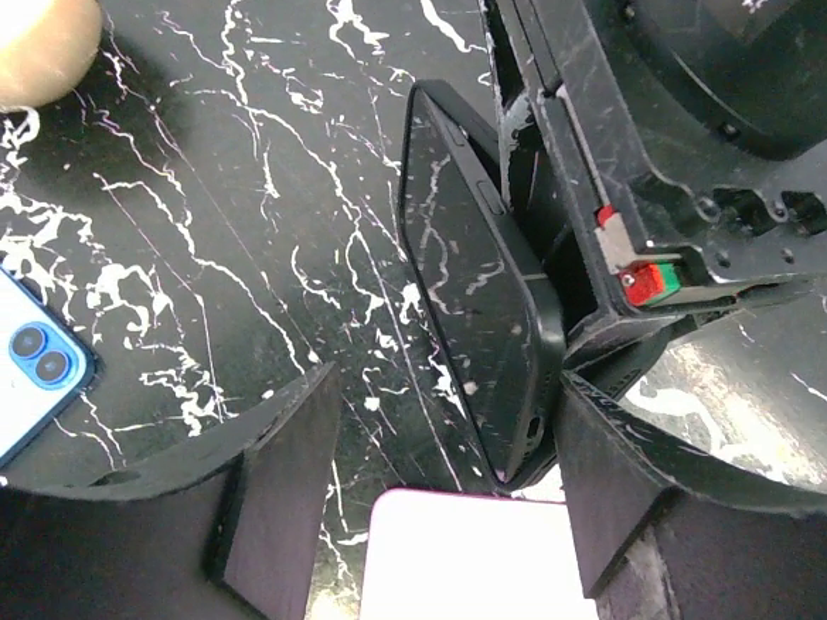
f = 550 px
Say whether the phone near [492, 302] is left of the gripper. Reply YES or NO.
NO
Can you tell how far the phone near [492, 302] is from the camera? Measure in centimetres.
14.6 centimeters
